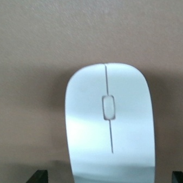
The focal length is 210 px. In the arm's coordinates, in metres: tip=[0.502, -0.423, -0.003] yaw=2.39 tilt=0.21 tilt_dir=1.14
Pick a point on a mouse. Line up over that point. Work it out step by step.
Mouse: pixel (110, 133)
Spot straight below the gripper: (110, 175)
Gap right in the image: about 0.001 m
Gap up in the image: about 0.042 m
Image right, in the arm's axes = (cos(yaw), sin(yaw)) = (cos(2.39), sin(2.39)) = (-0.731, 0.683)
Image up, in the arm's axes = (-sin(yaw), cos(yaw)) = (-0.683, -0.731)
Move = gap right * image right + gap up * image up = 0.001 * (-0.731, 0.683) + 0.042 * (-0.683, -0.731) = (-0.029, -0.030) m
Goal = tip + move = (0.502, -0.423) + (-0.029, -0.030) = (0.473, -0.453) m
Distance to move = sqrt((-0.029)^2 + (-0.030)^2) = 0.042 m
Lined up already (within 0.02 m)? 0.042 >= 0.02, so no
